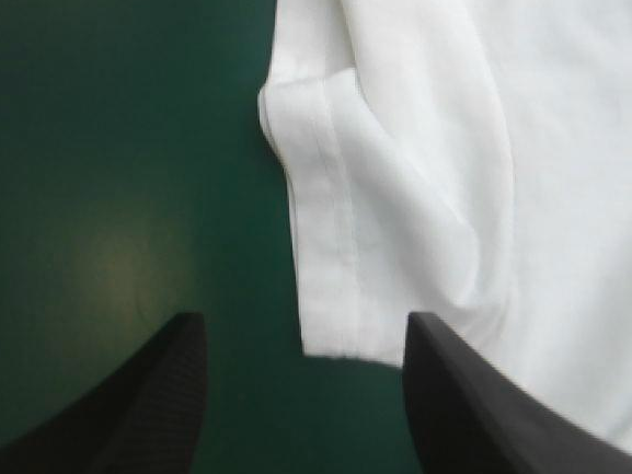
[request] Distance from camera to the spot at pixel [546, 43]: does it exceed 90 millimeters? Yes or no?
[reply] Yes
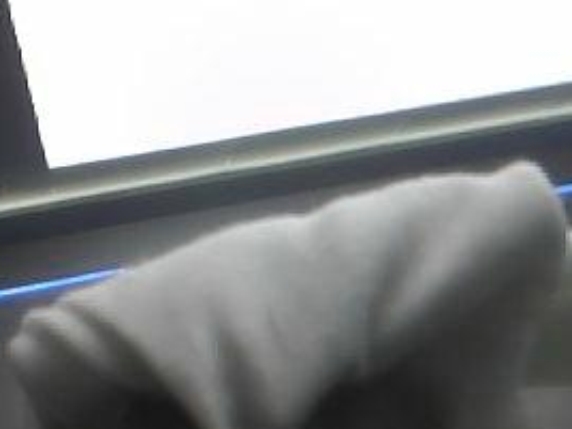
[request] Distance from camera to the spot at pixel [363, 402]: does it exceed 50 millimeters? Yes or no?
[reply] Yes
